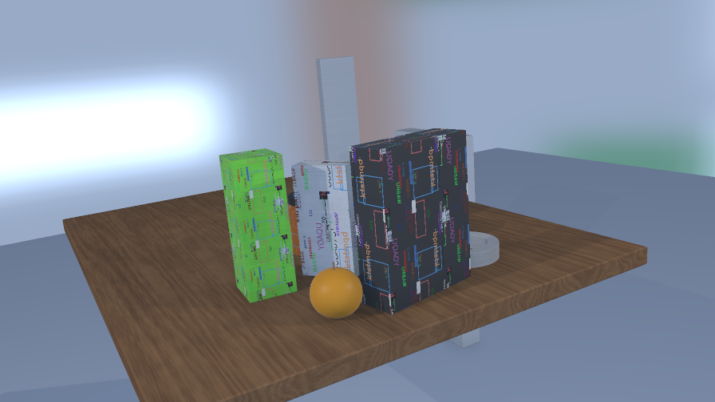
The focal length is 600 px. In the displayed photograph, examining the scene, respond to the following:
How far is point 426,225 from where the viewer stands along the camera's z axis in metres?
0.792

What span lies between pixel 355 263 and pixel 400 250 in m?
0.151

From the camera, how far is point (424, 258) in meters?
0.797

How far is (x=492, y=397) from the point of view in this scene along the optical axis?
2146mm

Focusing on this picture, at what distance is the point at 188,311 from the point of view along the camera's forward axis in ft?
2.729

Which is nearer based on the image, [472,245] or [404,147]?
[404,147]

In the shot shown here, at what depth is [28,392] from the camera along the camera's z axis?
2.442 m

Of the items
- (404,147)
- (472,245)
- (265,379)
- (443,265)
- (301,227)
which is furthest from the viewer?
(472,245)

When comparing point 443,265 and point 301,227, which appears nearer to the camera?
point 443,265

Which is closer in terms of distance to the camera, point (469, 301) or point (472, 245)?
point (469, 301)

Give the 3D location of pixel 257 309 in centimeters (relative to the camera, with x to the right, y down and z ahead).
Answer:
(-13.7, 14.9, 81.9)

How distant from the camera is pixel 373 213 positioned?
0.752 metres

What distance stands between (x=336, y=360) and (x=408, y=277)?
0.538ft

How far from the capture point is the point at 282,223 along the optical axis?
33.09 inches

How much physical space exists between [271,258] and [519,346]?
1.899 meters

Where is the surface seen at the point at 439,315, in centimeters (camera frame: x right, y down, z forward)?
(10.4, 14.5, 75.7)

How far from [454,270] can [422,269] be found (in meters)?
0.069

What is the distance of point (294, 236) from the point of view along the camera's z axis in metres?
1.004

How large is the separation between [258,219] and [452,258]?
0.904 ft

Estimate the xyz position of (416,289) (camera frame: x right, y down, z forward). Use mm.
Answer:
(78, 117, 795)

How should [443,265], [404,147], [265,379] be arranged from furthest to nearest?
[443,265], [404,147], [265,379]

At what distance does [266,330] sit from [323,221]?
0.667 ft

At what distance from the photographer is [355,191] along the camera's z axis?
769 mm
